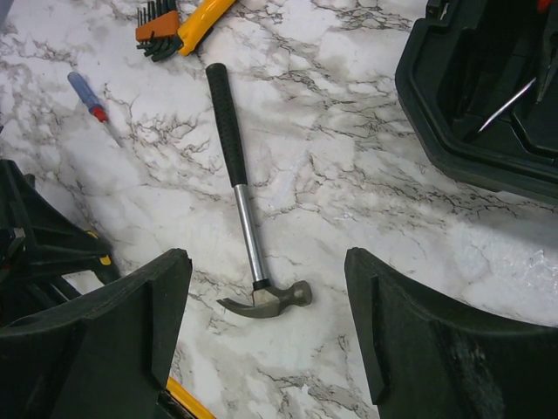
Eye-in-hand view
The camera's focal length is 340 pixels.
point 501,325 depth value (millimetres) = 66
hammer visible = Yes
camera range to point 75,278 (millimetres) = 384
